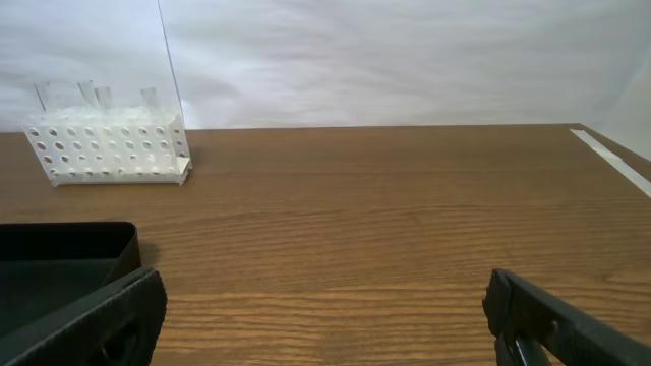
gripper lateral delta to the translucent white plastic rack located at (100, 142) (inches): left: 12.0
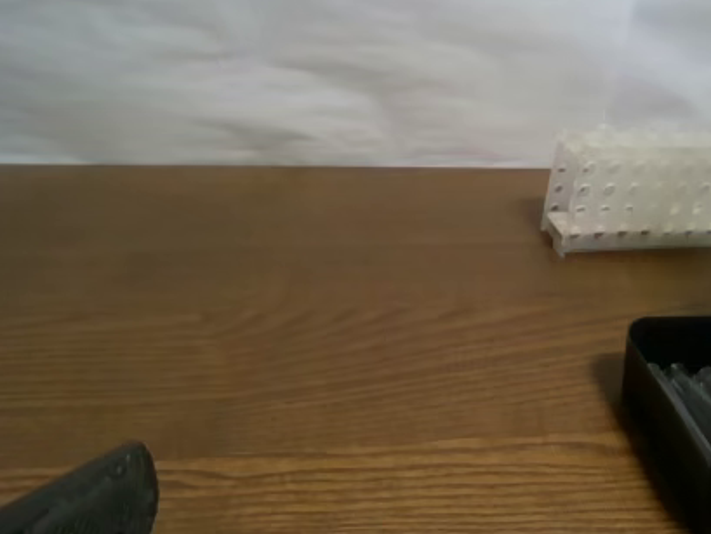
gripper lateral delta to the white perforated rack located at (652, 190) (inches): right: 6.8
